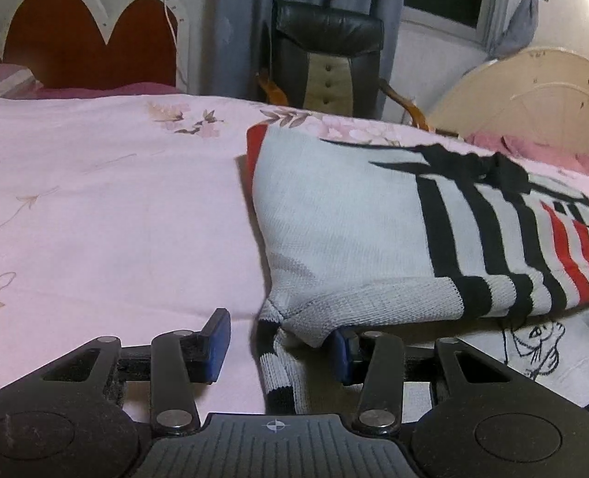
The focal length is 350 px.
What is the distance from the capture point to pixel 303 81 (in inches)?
46.40

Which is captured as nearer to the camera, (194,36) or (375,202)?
(375,202)

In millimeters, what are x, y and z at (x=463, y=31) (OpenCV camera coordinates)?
(860, -1035, 1362)

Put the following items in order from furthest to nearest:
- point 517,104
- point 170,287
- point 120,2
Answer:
point 517,104 → point 120,2 → point 170,287

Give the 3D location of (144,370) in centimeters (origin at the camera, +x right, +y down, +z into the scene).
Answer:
(-4.2, 3.7, 8.6)

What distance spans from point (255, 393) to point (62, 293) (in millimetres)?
107

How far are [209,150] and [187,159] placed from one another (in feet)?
0.08

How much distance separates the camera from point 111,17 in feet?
3.81

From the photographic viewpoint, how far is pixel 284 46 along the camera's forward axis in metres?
1.11

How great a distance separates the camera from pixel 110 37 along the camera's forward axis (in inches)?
47.49

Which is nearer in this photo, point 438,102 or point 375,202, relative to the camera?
point 375,202

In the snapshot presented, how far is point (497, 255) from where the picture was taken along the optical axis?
202mm

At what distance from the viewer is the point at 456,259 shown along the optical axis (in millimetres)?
195

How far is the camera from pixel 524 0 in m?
1.11

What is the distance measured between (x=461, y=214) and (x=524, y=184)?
0.19 meters

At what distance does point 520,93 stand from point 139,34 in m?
1.87

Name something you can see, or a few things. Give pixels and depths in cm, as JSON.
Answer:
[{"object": "white cartoon-print garment", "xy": [554, 341], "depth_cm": 16.7}, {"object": "bed", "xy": [68, 194], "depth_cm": 20.3}, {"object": "knit sweater", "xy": [346, 231], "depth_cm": 19.4}]

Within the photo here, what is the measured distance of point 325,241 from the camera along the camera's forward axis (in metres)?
0.19
